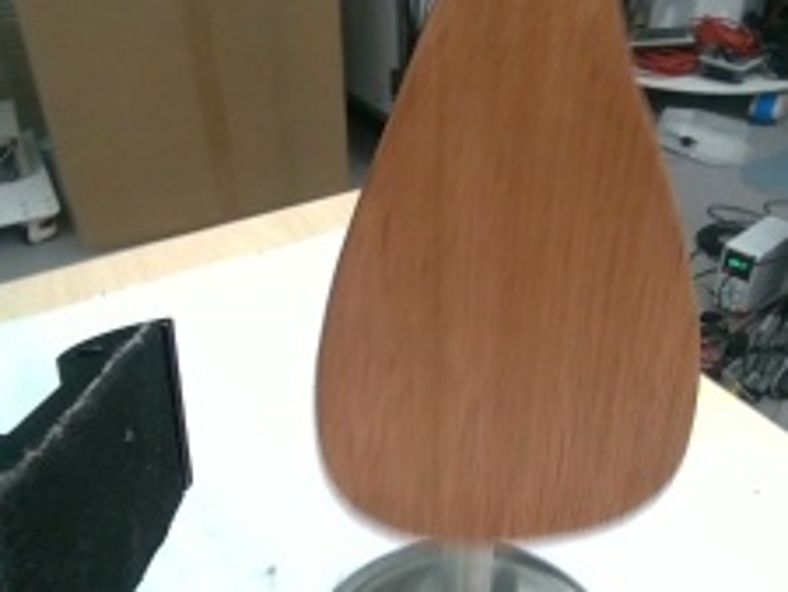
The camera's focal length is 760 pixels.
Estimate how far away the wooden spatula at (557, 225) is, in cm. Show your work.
True size ~ 5.3 cm
Opposite edges: (351, 225), (677, 225)
Size in the image = 677 - 351 = 326 px
Depth = focal length * true size / size in the image = 760 * 5.3 / 326 = 12.4 cm
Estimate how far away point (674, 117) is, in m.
2.677
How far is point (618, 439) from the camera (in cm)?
14.0
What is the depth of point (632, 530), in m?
0.385
